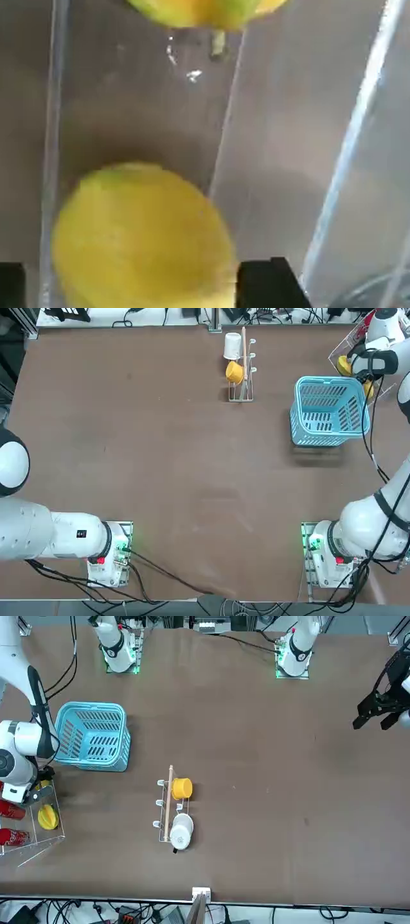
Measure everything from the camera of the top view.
Prompt: does the spot at 285,47 exceed 50 centimetres in distance from the camera
1: No
2: Yes
Response: 1

Prompt: Report the depth value at the spot at 212,158.
1: 46.7 centimetres
2: 21.5 centimetres
3: 220.6 centimetres
4: 101.5 centimetres
Response: 2

Prompt: How far are the spot at 50,124 and the yellow fruit seen at 140,262 from each other?
1: 10.9 centimetres
2: 6.7 centimetres
3: 18.0 centimetres
Response: 2

Prompt: Under 8 centimetres from the camera, the yellow fruit seen at 140,262?
1: No
2: Yes
Response: 1

Prompt: Work out whether the spot at 224,154 or the spot at 50,124 is the more distant one.
1: the spot at 50,124
2: the spot at 224,154
Response: 2

